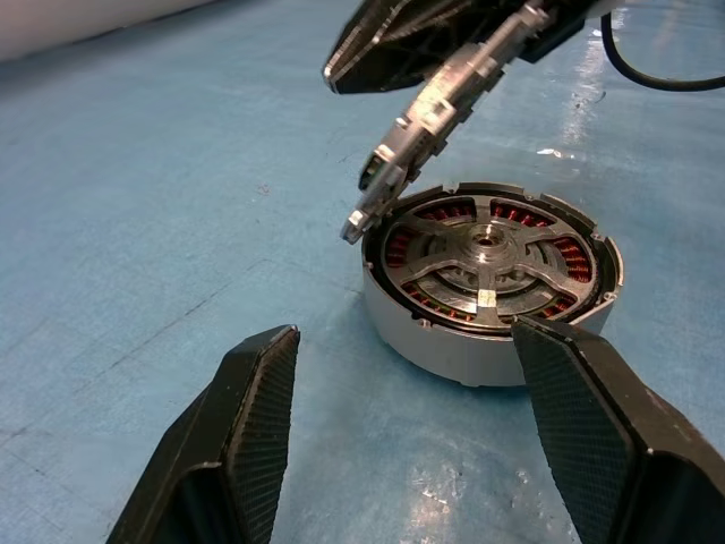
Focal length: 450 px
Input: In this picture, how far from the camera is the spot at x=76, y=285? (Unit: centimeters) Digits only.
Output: 20.2
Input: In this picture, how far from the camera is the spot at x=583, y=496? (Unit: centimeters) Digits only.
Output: 7.4
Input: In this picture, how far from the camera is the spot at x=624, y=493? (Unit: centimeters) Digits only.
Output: 6.4
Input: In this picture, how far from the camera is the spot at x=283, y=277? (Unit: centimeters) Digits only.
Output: 20.1
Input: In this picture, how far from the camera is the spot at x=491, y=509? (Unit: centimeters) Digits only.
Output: 12.9
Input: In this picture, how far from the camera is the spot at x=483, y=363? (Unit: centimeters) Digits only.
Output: 13.9
